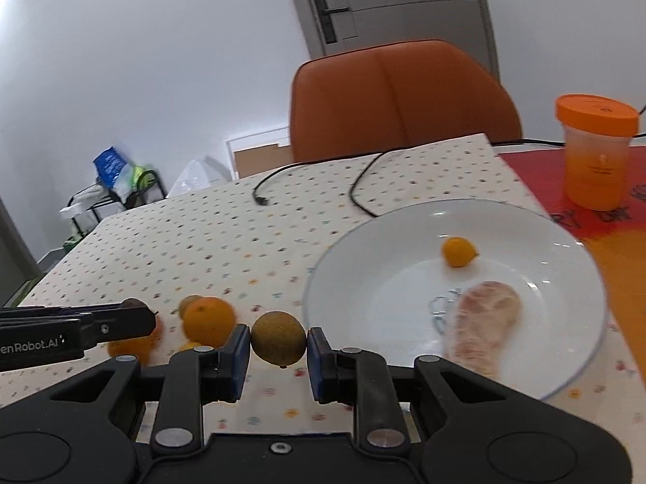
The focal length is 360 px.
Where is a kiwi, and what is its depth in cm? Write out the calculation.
Position in the image: (278, 337)
Edge pixels: (266, 362), (290, 315)
Apparent size = sqrt((290 - 266)**2 + (362 - 315)**2) = 53 px
Real size ~ 2.0 cm
Distance = focal length * real size / apparent size = 360 * 2.0 / 53 = 13.6 cm
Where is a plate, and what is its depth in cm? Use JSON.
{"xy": [570, 354], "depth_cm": 14.4}
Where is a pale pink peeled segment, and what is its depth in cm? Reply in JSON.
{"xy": [483, 320], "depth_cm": 19.7}
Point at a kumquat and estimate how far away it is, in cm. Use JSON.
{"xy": [458, 251], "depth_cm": 25.9}
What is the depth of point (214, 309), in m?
0.270
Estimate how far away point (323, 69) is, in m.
0.614
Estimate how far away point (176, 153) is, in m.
1.912
